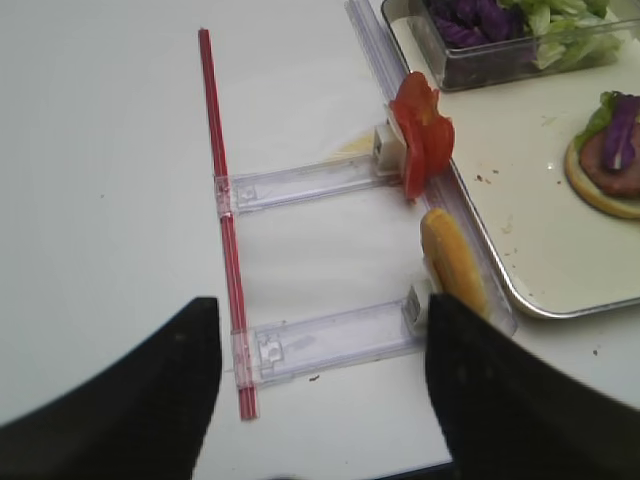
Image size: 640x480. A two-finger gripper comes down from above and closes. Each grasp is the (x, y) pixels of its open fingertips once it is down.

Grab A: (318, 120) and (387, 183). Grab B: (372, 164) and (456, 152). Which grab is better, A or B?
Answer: B

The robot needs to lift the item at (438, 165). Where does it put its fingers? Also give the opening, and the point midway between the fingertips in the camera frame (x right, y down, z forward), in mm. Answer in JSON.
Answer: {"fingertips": [[374, 117], [462, 164]], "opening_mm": 84, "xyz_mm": [77, -63, 395]}

